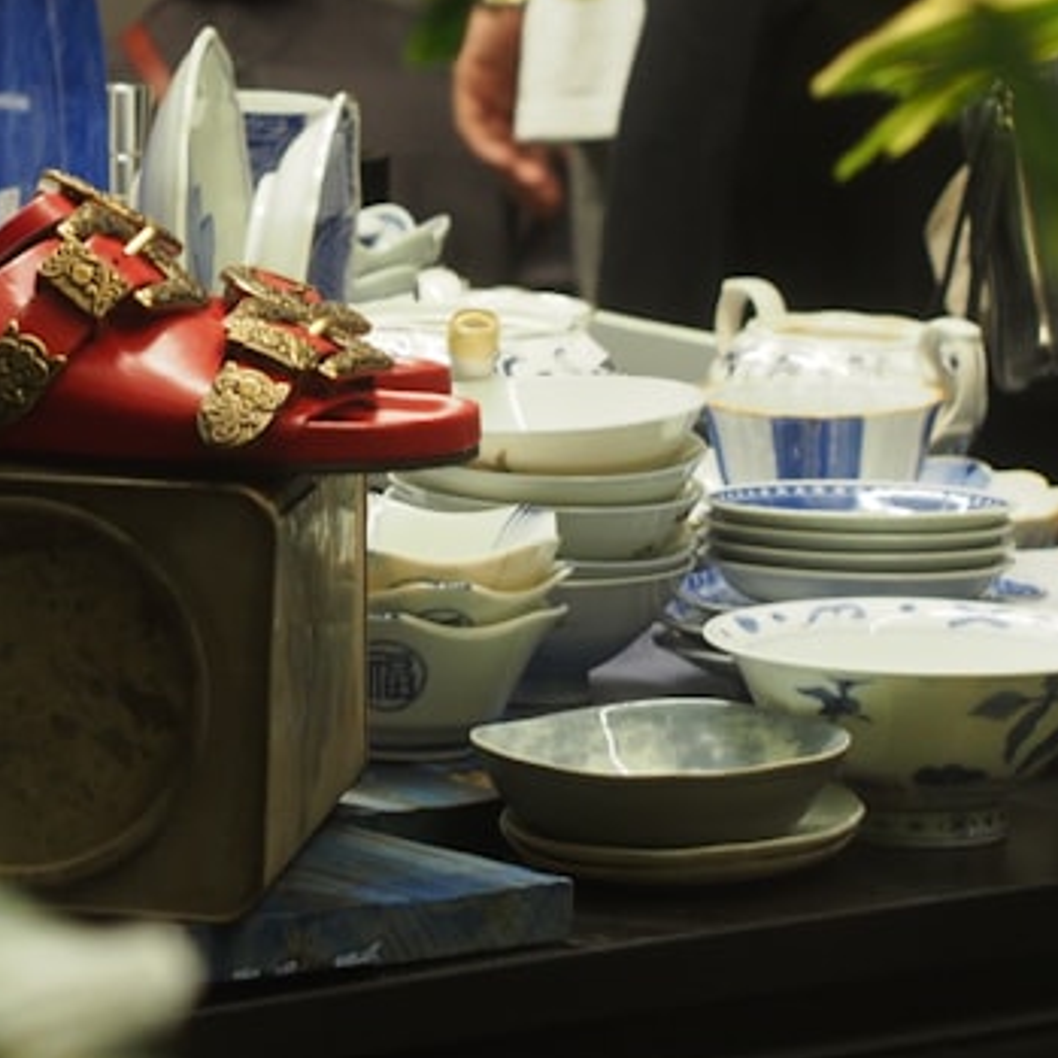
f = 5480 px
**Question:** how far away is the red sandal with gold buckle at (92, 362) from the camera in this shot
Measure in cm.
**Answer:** 176 cm.

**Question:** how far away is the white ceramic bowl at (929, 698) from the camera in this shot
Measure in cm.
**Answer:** 192 cm.

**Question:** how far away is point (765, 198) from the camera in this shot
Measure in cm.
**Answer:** 310 cm.

